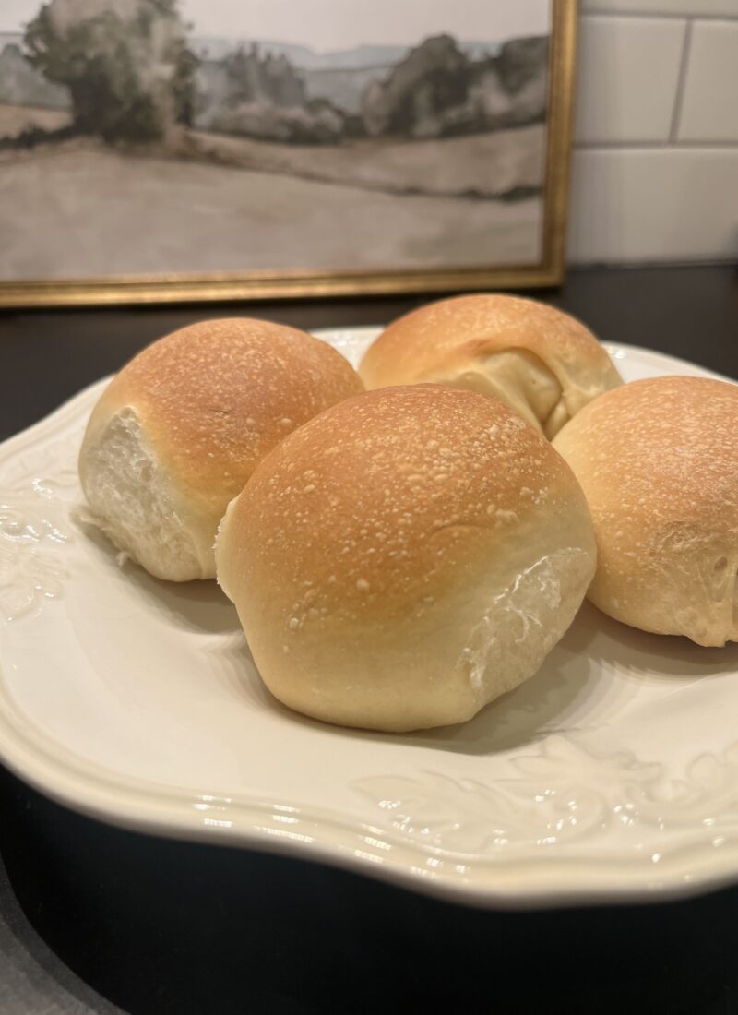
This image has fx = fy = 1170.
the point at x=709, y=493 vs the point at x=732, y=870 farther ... The point at x=709, y=493.
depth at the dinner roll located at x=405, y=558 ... 22.1 centimetres.
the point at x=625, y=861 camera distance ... 20.2 centimetres.
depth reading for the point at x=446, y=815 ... 20.8 centimetres.
